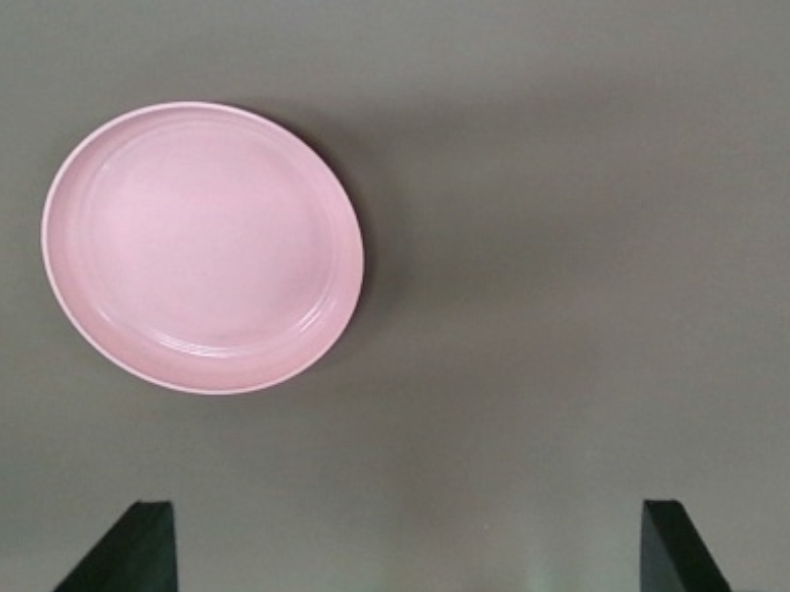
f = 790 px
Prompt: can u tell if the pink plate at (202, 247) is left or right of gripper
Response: Should be left.

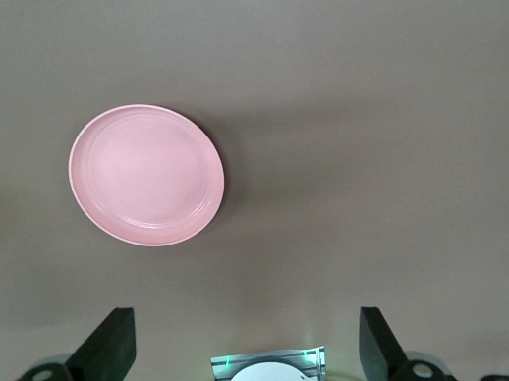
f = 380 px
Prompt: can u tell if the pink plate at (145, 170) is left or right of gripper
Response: Should be left.

